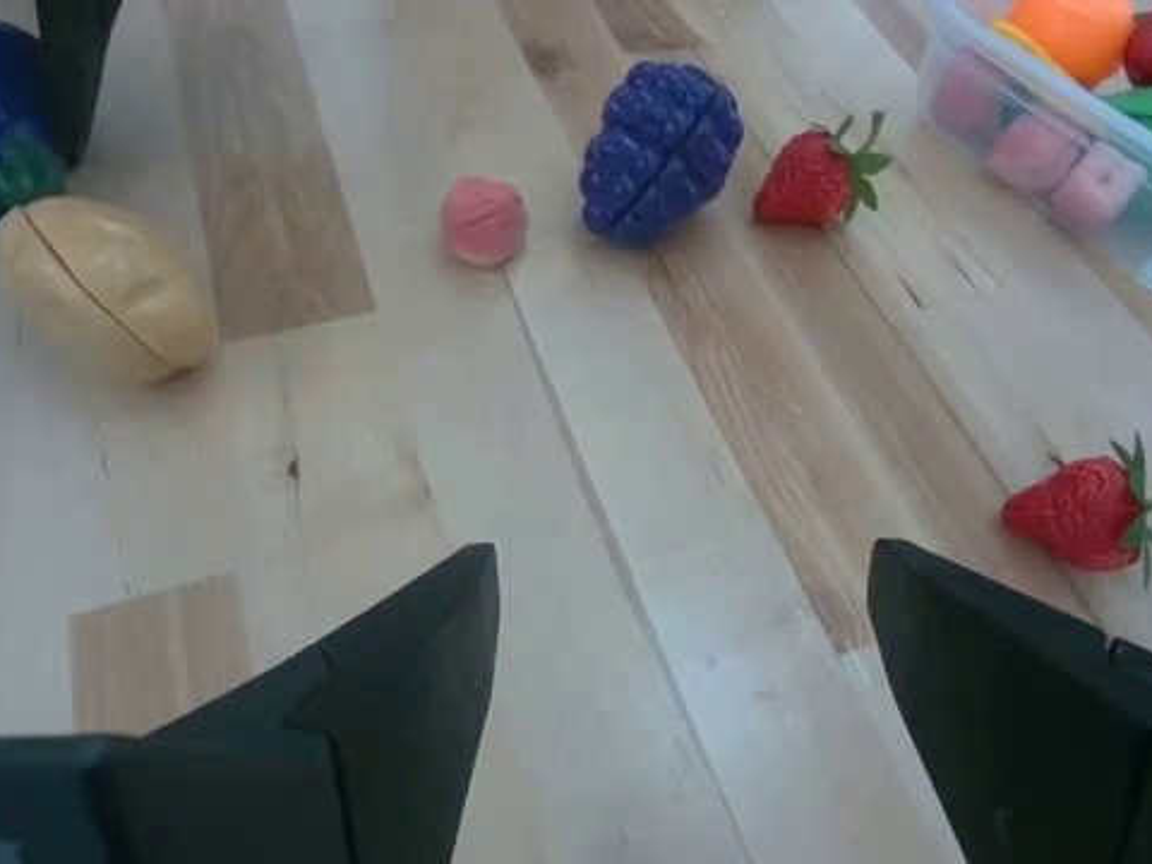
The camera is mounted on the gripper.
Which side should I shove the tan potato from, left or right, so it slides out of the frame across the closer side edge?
right
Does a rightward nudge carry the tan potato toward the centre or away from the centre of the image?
toward the centre
